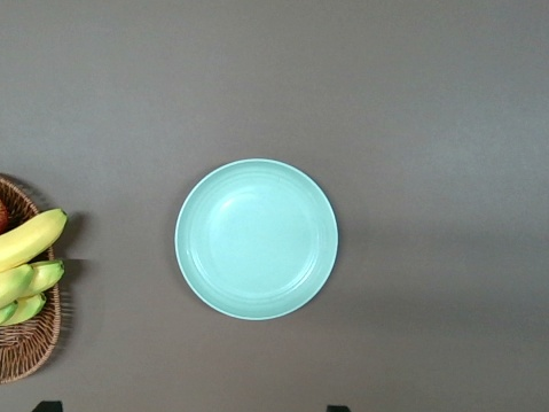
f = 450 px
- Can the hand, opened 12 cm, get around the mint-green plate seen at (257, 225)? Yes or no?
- No
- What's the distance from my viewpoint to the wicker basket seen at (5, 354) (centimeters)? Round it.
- Approximately 60 cm
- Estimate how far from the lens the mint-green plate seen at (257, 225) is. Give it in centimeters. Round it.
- Approximately 56 cm
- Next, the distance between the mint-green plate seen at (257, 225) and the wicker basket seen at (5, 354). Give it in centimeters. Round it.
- Approximately 38 cm
